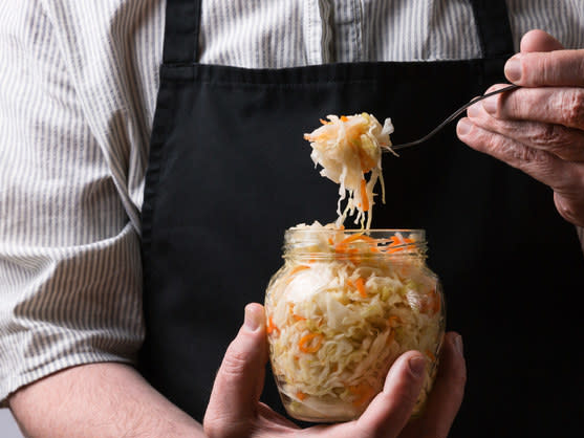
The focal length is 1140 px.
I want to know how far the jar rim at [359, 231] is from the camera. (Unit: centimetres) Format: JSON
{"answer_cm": 61.7}
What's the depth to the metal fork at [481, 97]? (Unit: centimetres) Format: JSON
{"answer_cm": 62.3}
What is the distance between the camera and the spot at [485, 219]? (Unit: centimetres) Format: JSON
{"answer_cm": 75.0}
